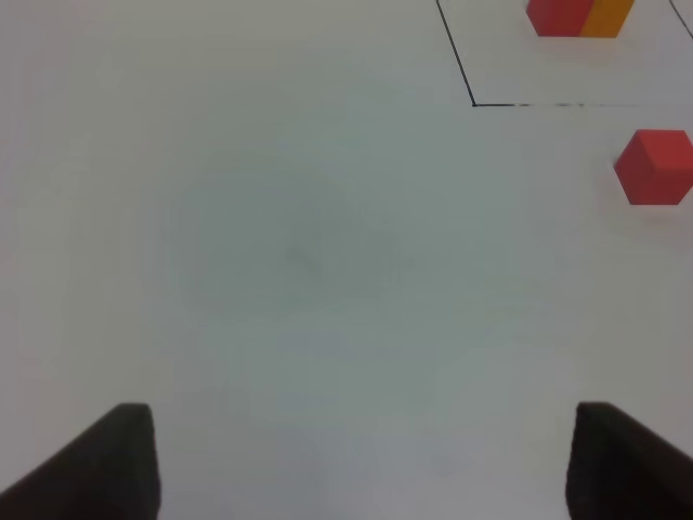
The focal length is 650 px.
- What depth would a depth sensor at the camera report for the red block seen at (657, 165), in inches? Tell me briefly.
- About 18.2 inches from the camera.
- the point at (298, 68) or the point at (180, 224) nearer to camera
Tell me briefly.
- Looks like the point at (180, 224).
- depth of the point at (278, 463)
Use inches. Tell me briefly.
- 13.9 inches, roughly.
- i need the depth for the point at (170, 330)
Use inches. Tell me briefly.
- Estimated at 15.6 inches.
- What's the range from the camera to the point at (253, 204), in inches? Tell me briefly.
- Its depth is about 18.2 inches.
